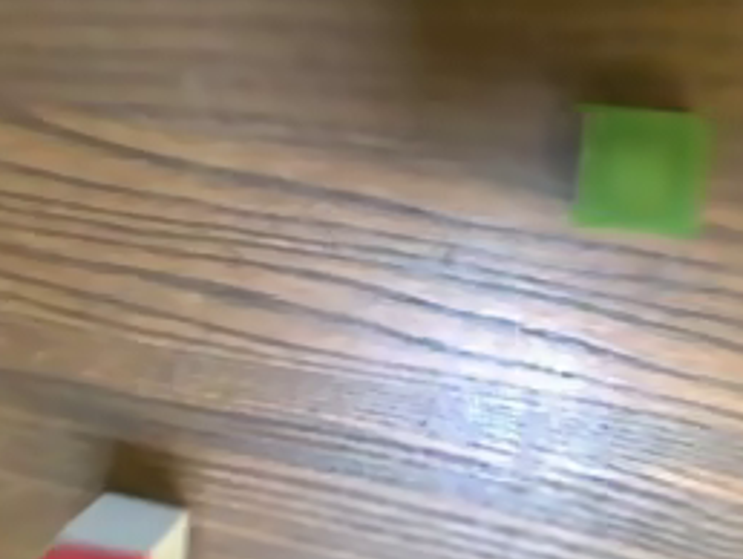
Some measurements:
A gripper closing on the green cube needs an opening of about 2.7 cm.
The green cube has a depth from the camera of 20.8 cm.
